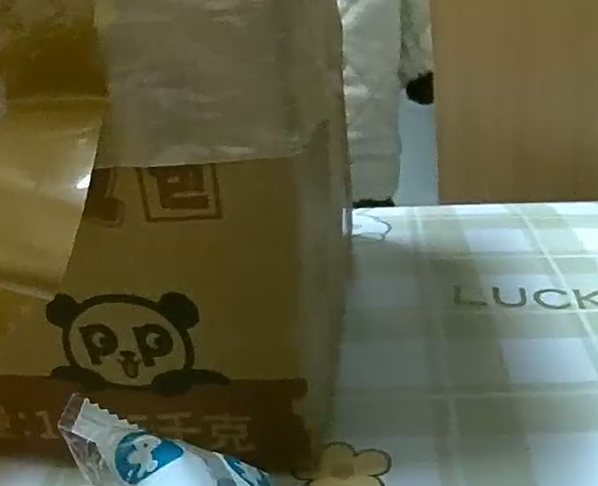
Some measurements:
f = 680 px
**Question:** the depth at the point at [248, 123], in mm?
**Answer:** 171 mm

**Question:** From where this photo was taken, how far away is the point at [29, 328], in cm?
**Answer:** 20.2 cm

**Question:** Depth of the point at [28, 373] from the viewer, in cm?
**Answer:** 21.0 cm

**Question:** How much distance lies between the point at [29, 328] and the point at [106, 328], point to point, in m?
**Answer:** 0.027 m

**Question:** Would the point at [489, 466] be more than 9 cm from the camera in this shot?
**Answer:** yep

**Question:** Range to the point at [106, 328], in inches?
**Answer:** 7.8 in

